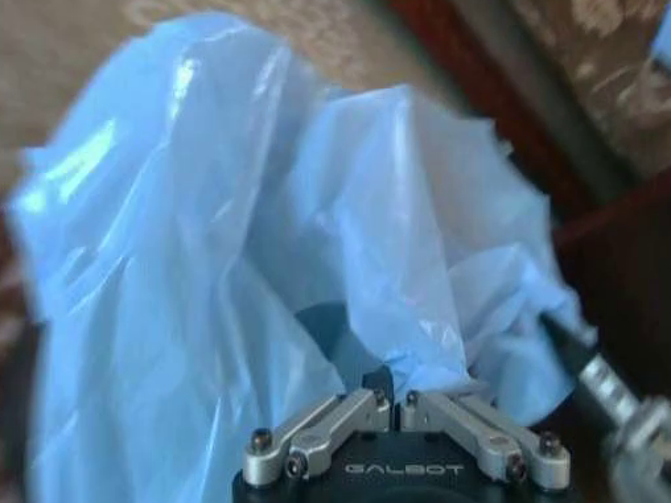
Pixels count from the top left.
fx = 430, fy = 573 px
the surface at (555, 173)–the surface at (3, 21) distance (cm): 103.6
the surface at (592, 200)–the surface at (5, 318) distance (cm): 116.7
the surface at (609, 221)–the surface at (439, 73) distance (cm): 54.3
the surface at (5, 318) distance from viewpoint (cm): 40.3
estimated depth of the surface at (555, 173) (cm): 101.1
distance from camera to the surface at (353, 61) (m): 0.828
